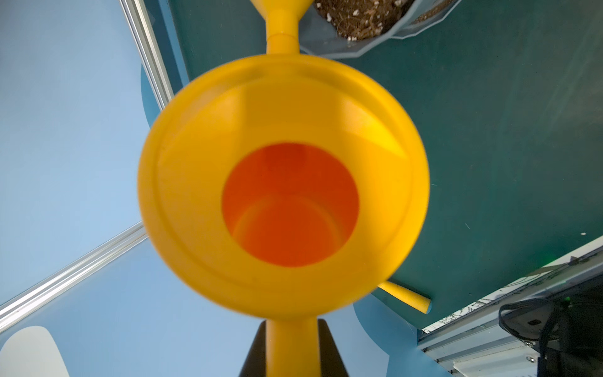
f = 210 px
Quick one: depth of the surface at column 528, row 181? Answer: 0.219 meters
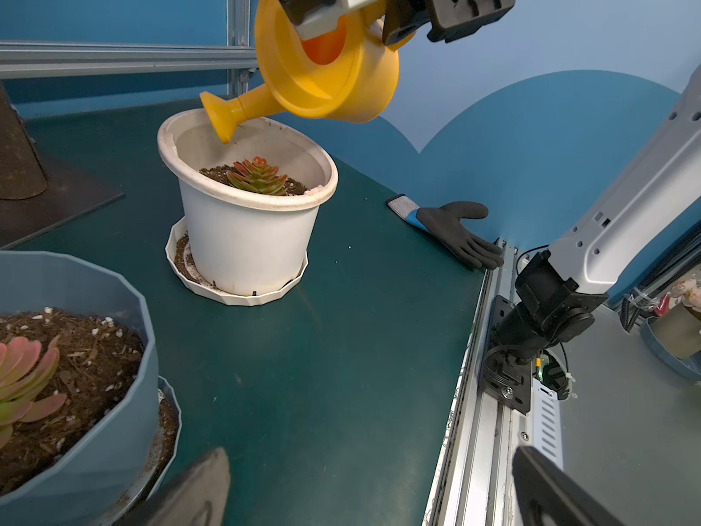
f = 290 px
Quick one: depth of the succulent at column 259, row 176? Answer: 0.318 meters
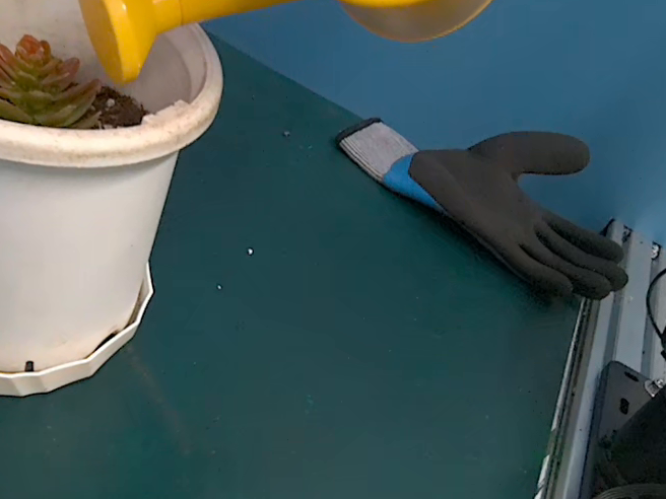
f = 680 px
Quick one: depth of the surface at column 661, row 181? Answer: 0.662 meters
